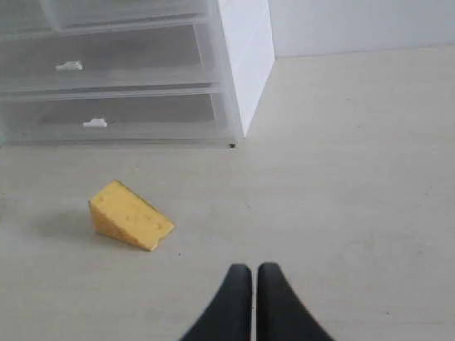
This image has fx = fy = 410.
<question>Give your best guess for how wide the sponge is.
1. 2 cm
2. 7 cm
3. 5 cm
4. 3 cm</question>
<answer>3.</answer>
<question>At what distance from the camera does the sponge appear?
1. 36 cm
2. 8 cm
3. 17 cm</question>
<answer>1.</answer>
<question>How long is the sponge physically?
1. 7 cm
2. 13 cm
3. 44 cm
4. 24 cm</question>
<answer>1.</answer>
